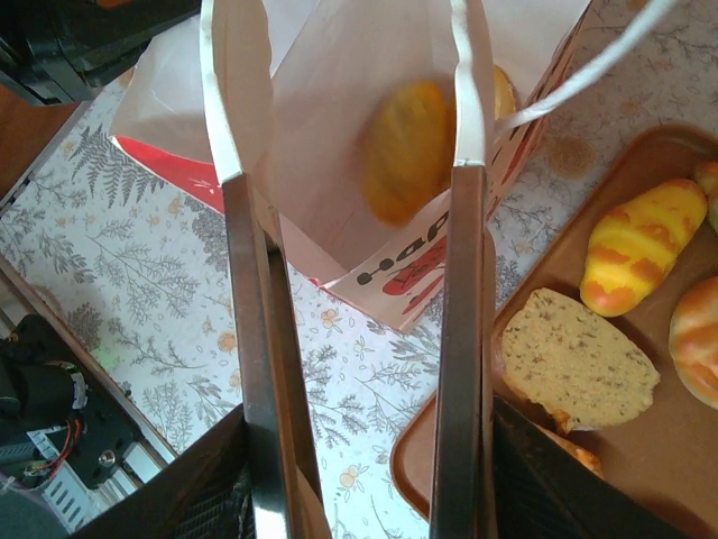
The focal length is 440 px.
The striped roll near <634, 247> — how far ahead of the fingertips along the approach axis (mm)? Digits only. 220
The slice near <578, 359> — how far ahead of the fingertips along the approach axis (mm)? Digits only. 189
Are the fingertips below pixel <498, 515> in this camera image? Nope.
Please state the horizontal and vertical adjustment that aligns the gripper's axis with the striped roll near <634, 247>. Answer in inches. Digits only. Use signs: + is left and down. (-7.8, 2.1)
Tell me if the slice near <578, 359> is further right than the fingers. Yep.
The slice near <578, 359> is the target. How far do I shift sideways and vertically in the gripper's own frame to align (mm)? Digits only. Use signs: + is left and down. (-159, 132)
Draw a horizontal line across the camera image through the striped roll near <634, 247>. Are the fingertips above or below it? Below.
